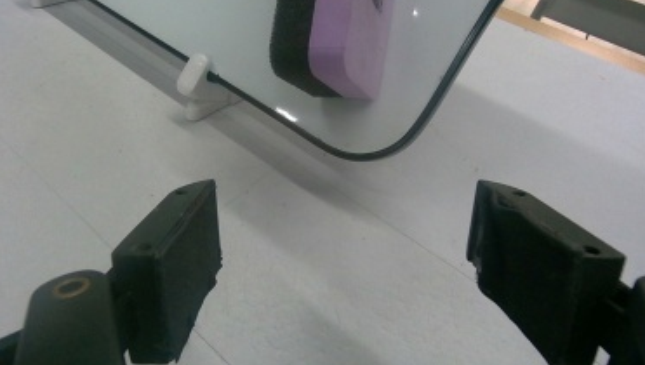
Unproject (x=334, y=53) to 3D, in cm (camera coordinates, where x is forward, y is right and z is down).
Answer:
(12.0, 0.4, -4.1)

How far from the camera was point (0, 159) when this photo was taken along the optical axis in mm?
172

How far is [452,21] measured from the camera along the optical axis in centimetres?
15.3

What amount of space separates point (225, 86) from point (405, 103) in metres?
0.09

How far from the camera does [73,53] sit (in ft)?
0.76

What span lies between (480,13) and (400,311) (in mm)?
123

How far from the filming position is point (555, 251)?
0.238 ft

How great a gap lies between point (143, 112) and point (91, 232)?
8.0 centimetres

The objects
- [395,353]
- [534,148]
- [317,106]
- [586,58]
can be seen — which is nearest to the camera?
[395,353]

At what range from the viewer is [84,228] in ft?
0.51

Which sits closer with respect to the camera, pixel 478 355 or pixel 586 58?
pixel 478 355

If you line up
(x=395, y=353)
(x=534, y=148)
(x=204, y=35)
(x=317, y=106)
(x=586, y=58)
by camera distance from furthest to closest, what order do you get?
(x=586, y=58) → (x=534, y=148) → (x=204, y=35) → (x=317, y=106) → (x=395, y=353)

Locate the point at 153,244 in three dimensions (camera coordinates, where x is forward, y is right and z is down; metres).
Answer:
(0.067, -0.030, 0.011)

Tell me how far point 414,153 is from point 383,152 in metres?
0.06

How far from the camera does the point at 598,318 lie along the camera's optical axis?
0.230ft

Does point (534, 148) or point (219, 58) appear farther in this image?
point (534, 148)

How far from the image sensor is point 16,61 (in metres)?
0.22

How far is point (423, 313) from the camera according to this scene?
0.15 metres

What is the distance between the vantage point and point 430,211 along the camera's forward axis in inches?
7.56

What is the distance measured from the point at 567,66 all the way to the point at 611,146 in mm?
103

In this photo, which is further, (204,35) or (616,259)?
(204,35)

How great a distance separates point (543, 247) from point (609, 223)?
17.3 centimetres

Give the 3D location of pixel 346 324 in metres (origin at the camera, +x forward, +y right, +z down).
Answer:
(0.146, 0.009, 0.055)
